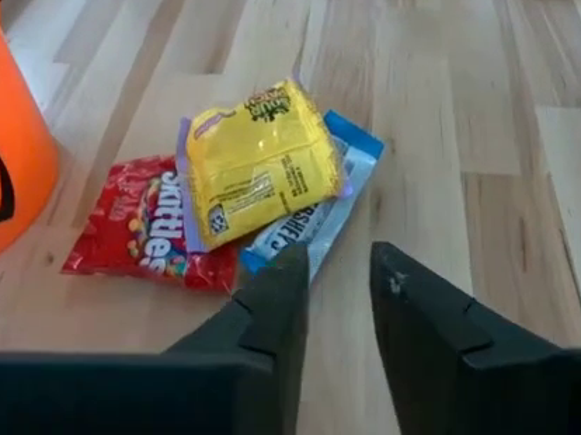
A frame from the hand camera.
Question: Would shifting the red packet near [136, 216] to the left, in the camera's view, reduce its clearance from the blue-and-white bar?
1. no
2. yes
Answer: 1.

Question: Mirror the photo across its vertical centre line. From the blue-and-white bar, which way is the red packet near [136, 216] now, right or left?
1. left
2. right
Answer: 2.

